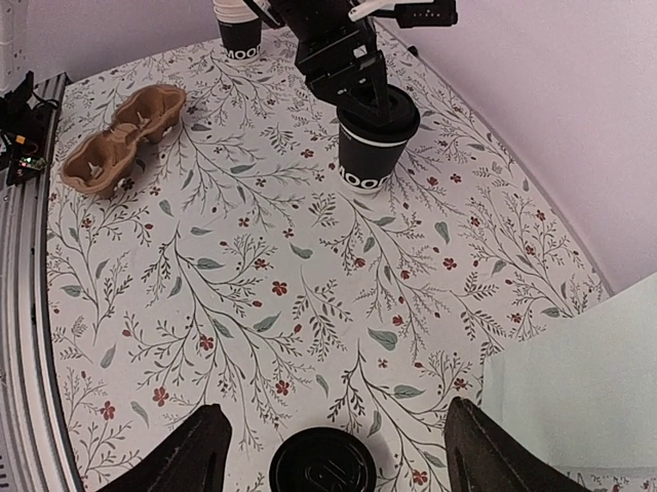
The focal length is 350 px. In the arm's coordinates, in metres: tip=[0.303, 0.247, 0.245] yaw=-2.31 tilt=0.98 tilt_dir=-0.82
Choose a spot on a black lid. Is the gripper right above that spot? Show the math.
Black lid: at (322, 458)
Where the gripper would land: (306, 427)
Gap right in the picture: about 0.015 m
Gap up in the picture: about -0.030 m
Picture right, in the arm's axes = (cos(yaw), sin(yaw)) = (cos(-2.31), sin(-2.31)) = (-0.674, -0.739)
Picture up, in the arm's axes = (-sin(yaw), cos(yaw)) = (0.739, -0.674)
Move = gap right * picture right + gap up * picture up = 0.015 * (-0.674, -0.739) + (-0.030) * (0.739, -0.674) = (-0.032, 0.009) m
Target = tip + move = (0.303, 0.247) + (-0.032, 0.009) = (0.271, 0.256) m
Distance to move = sqrt((-0.032)^2 + 0.009^2) = 0.033 m
Lined up (within 0.02 m)? 0.033 >= 0.02, so no
